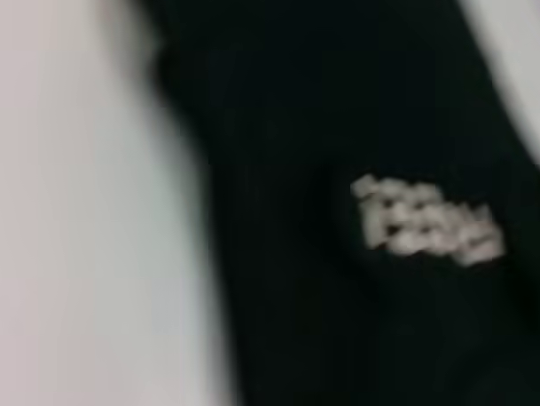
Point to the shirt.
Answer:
[337, 331]

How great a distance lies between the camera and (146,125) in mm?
280

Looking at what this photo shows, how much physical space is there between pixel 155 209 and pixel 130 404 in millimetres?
91

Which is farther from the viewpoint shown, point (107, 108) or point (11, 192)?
point (107, 108)

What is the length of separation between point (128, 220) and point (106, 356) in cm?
6.3

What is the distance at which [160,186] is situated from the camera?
27.0 centimetres

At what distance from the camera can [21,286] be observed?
0.203 metres

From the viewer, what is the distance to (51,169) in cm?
23.1

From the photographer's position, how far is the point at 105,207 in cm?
24.2

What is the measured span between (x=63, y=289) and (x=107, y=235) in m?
0.032

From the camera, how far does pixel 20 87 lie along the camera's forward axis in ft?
0.779

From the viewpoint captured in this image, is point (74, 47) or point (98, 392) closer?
point (98, 392)

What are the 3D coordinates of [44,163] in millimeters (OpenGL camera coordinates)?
(-96, 17, -230)

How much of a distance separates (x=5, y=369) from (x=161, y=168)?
0.397ft

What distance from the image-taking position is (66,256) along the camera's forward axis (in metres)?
0.220

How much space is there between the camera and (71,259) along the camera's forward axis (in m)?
0.221

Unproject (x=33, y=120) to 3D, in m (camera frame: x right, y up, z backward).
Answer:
(-0.103, 0.036, -0.235)
